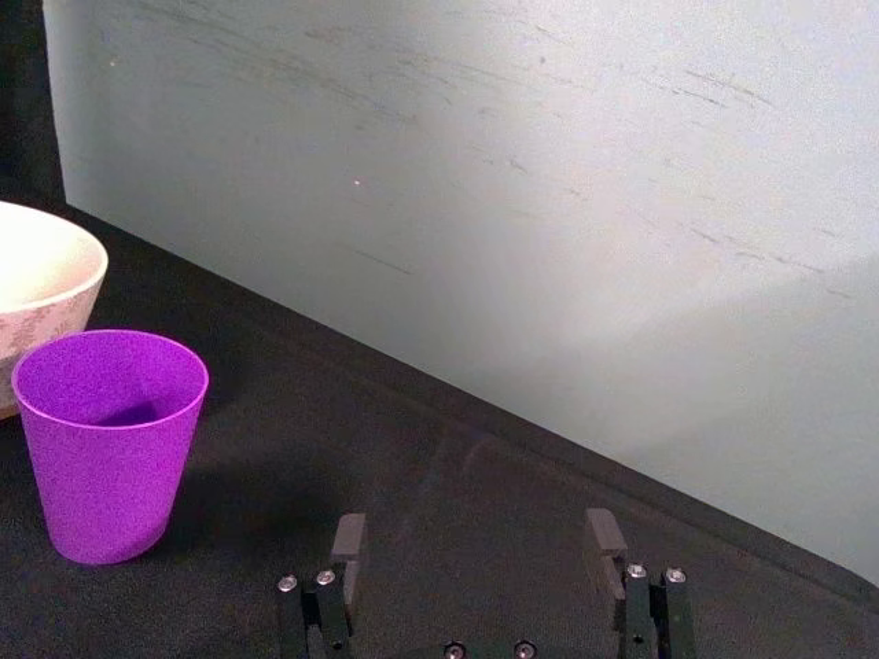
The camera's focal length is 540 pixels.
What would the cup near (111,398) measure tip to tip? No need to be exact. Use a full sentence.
Judging from the image, the cup near (111,398) is about 10 cm long.

